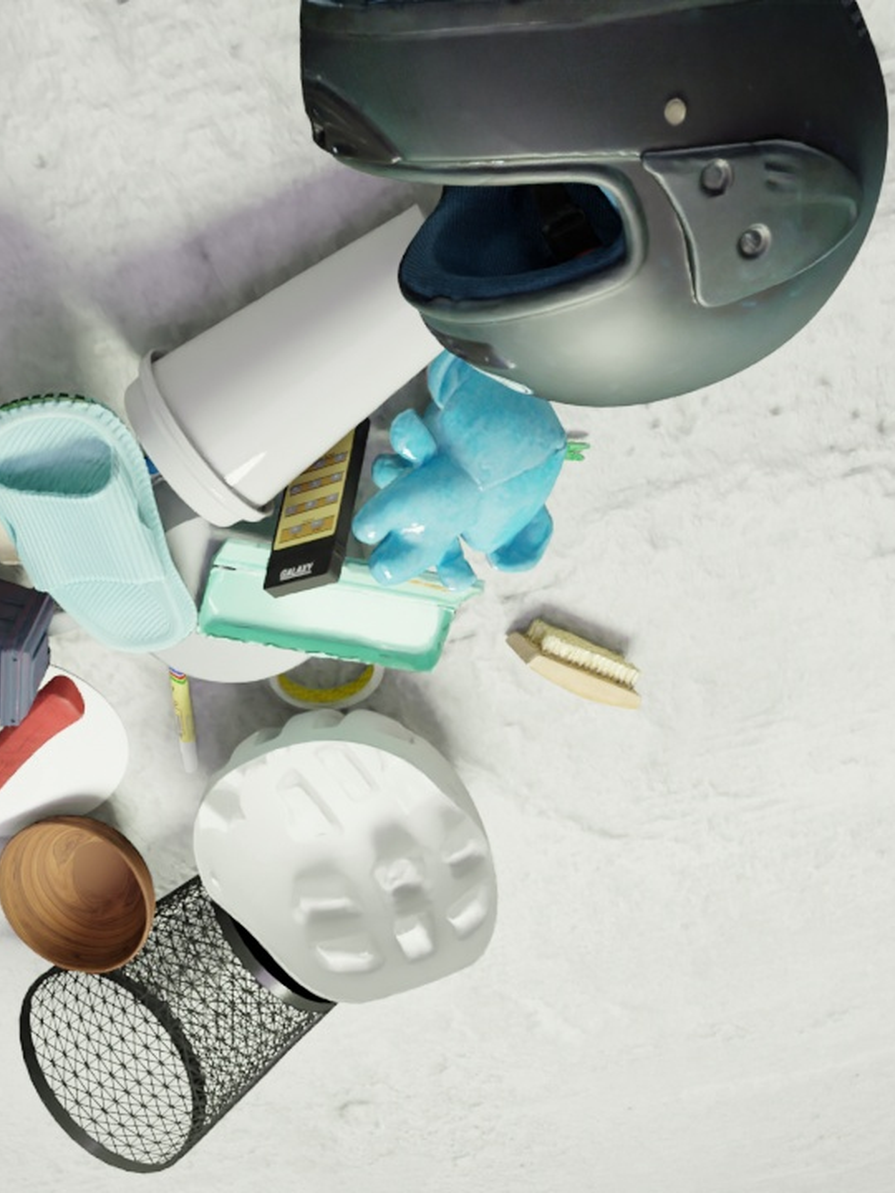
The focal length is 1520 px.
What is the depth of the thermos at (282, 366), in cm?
97.8
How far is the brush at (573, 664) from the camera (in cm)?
123.9
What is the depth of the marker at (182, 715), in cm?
126.6
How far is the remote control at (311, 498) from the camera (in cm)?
101.5
